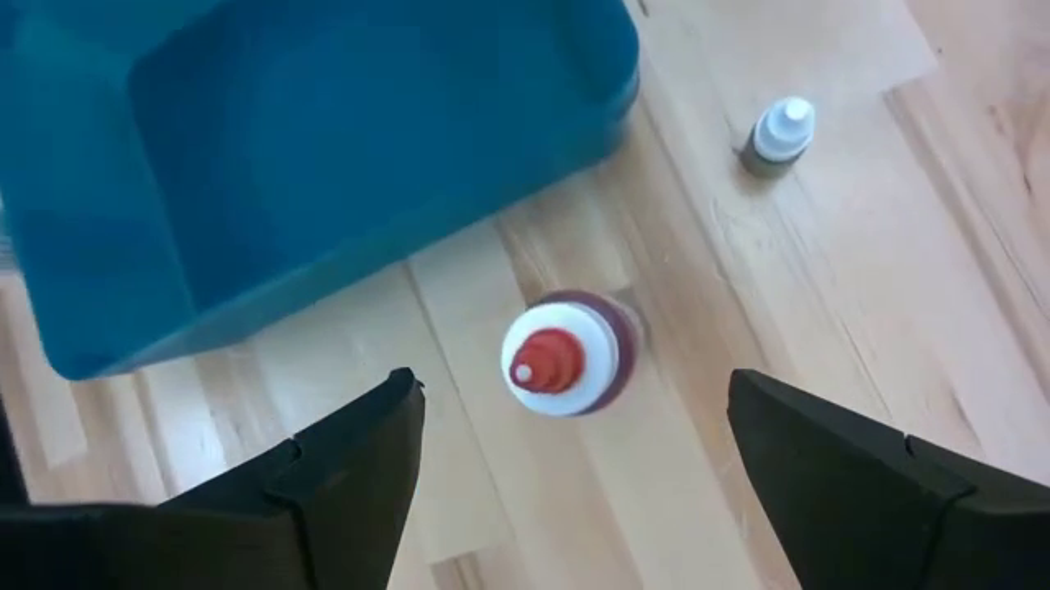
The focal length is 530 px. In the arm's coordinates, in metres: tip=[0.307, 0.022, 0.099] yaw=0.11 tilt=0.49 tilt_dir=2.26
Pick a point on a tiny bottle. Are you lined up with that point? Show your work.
Tiny bottle: pixel (781, 133)
Spot straight below the gripper: (590, 381)
Gap right in the image: about 0.050 m
Gap up in the image: about 0.073 m
Image right, in the arm's axes = (cos(yaw), sin(yaw)) = (cos(0.11), sin(0.11)) = (0.994, 0.110)
Image up, in the arm's axes = (-sin(yaw), cos(yaw)) = (-0.110, 0.994)
Move = gap right * image right + gap up * image up = 0.050 * (0.994, 0.110) + 0.073 * (-0.110, 0.994) = (0.042, 0.078) m
Target = tip + move = (0.307, 0.022) + (0.042, 0.078) = (0.349, 0.100) m
Distance to move = sqrt(0.042^2 + 0.078^2) = 0.089 m
Lined up (within 0.02 m)? 0.089 >= 0.02, so no
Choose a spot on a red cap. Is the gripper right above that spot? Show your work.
Red cap: pixel (548, 358)
Spot straight below the gripper: (590, 381)
Gap right in the image: about -0.006 m
Gap up in the image: about 0.006 m
Image right, in the arm's axes = (cos(yaw), sin(yaw)) = (cos(0.11), sin(0.11)) = (0.994, 0.110)
Image up, in the arm's axes = (-sin(yaw), cos(yaw)) = (-0.110, 0.994)
Move = gap right * image right + gap up * image up = -0.006 * (0.994, 0.110) + 0.006 * (-0.110, 0.994) = (-0.007, 0.005) m
Target = tip + move = (0.307, 0.022) + (-0.007, 0.005) = (0.300, 0.027) m
Distance to move = sqrt((-0.007)^2 + 0.005^2) = 0.009 m
Lined up (within 0.02 m)? 0.009 < 0.02, so yes
